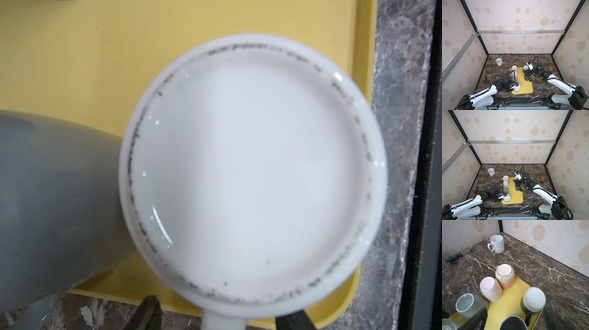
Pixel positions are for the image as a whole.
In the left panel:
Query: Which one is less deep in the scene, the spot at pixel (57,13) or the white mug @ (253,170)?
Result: the white mug @ (253,170)
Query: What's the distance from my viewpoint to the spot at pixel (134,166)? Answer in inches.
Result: 3in
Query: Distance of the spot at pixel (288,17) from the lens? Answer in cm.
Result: 16cm
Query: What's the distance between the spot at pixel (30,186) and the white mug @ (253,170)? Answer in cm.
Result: 7cm
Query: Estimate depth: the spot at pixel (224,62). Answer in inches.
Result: 3in
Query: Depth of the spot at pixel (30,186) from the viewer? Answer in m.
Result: 0.08m
